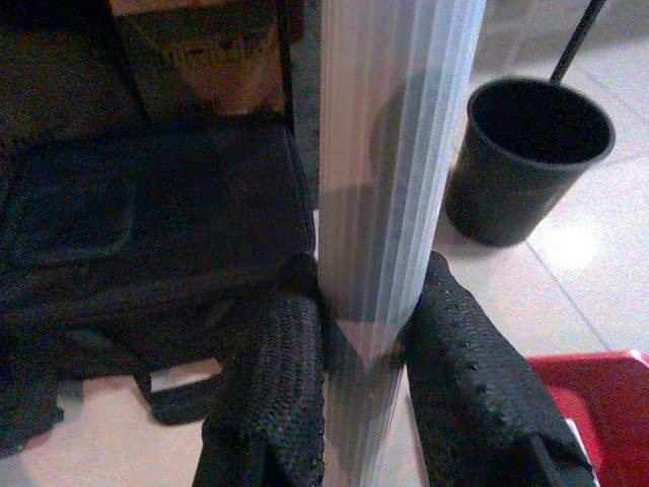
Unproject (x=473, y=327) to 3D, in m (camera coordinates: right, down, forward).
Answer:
(0.025, 0.014, 0.069)

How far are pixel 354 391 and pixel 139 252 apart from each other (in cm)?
58.2

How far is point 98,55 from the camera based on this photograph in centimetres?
66.1

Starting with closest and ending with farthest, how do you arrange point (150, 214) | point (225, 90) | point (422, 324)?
point (422, 324)
point (150, 214)
point (225, 90)

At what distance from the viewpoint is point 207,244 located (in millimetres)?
609

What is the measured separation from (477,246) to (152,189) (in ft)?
2.201

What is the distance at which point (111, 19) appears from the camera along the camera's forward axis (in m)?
0.620

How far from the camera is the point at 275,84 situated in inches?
33.70

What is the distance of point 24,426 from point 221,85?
682 millimetres

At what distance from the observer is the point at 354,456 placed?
4.40 inches

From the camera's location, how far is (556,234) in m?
0.931

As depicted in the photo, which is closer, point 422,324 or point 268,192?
point 422,324

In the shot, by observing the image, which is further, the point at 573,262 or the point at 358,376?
the point at 573,262

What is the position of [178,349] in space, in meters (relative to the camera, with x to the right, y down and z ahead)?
(-0.245, 0.181, 0.685)

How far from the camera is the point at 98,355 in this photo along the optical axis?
0.642 m

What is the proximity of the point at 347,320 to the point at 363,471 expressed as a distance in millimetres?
64

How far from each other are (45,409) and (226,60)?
2.233 feet

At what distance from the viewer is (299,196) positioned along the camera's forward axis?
66.1 centimetres

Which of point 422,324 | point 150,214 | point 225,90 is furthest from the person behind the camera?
point 225,90

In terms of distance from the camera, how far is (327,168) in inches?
2.61

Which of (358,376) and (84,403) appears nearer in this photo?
(358,376)

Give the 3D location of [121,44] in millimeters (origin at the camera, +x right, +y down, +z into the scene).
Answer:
(-335, -321, 672)

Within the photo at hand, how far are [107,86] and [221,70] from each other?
203 millimetres
